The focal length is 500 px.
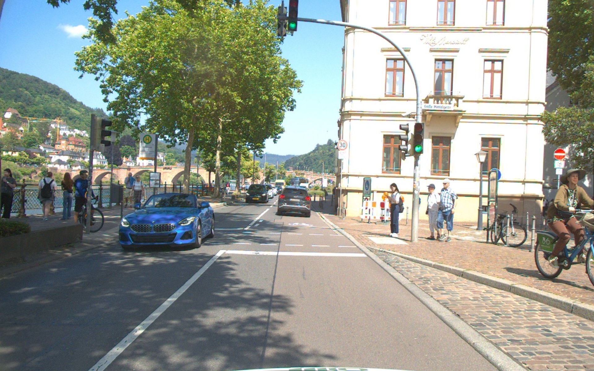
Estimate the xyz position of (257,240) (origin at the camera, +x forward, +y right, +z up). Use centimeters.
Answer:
(1386, -122, -154)

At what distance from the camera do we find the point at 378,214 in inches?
948

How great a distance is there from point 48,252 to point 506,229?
1208 cm

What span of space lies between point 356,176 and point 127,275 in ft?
68.4

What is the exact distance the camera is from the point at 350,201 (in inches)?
1117

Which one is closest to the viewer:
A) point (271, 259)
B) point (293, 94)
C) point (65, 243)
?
point (271, 259)

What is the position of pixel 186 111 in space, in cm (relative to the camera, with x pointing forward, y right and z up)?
(3405, -785, 463)

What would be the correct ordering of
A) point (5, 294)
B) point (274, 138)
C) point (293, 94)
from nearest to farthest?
point (5, 294)
point (293, 94)
point (274, 138)

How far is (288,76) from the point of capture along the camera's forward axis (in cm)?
3214

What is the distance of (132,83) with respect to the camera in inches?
1459

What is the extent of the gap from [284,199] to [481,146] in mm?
11430

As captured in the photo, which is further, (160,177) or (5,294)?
(160,177)

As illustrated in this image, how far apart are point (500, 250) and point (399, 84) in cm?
1771

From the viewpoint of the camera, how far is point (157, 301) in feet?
21.4

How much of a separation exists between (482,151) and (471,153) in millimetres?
659

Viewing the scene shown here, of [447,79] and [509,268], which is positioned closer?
[509,268]

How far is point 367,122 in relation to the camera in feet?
93.1

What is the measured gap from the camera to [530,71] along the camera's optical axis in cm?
2738

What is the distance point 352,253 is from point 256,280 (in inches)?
154

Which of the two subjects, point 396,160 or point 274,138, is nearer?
point 396,160

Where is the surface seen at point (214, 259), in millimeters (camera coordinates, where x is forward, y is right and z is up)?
(10233, -1782, -1509)

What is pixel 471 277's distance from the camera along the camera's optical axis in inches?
327

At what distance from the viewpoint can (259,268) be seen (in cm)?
931
